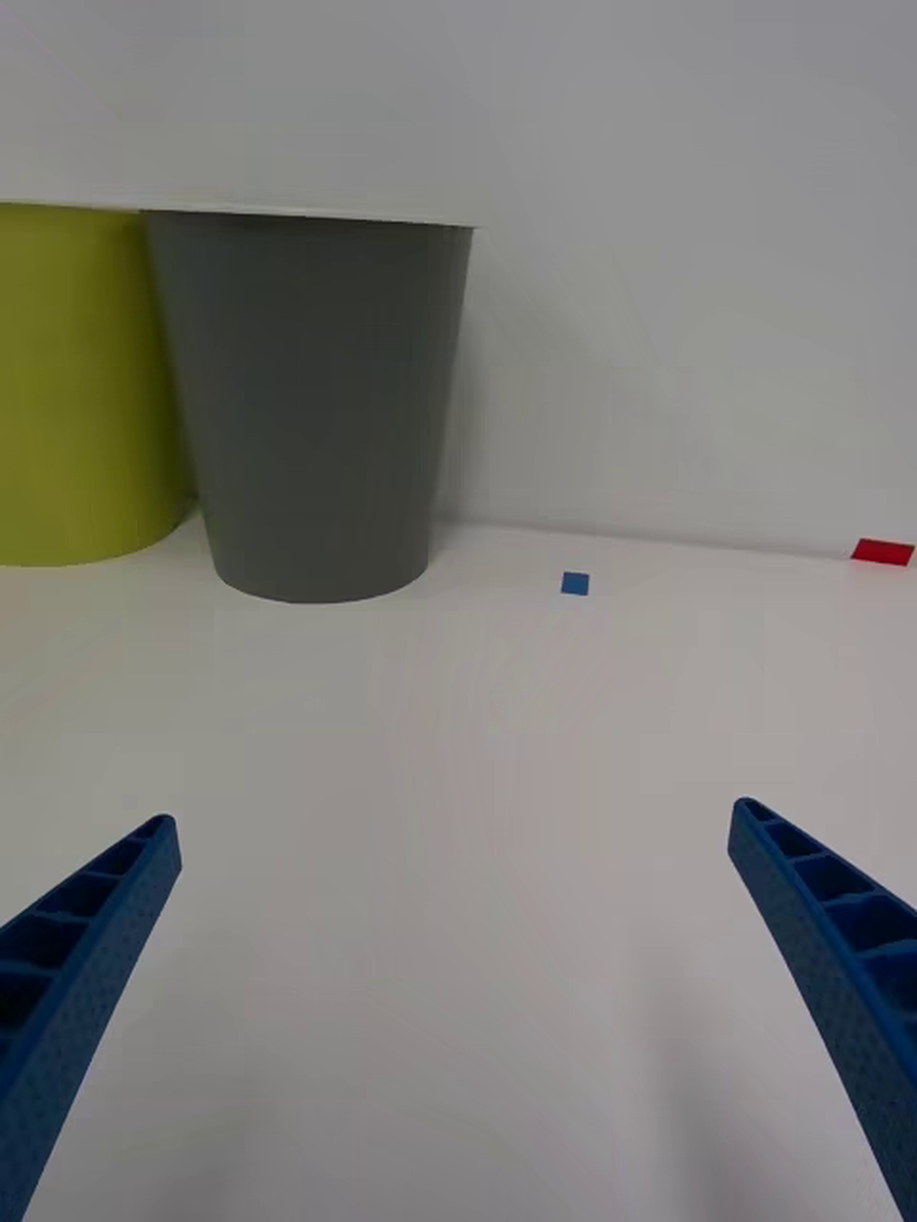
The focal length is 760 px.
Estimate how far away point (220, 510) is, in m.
0.48
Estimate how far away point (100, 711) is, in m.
0.38
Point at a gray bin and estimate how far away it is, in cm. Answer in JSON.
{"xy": [314, 396], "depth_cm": 42.7}
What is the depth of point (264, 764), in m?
0.34
